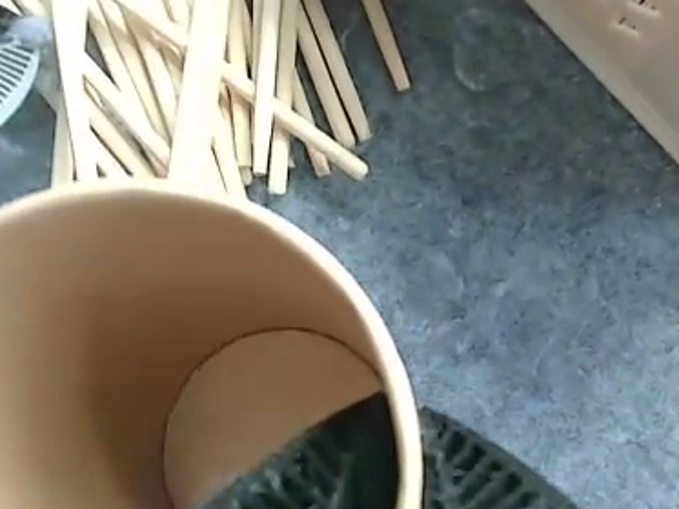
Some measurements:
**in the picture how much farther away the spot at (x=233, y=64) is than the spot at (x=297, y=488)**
159 millimeters

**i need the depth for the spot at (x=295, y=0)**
267 millimeters

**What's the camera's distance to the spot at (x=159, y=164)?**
264 millimeters

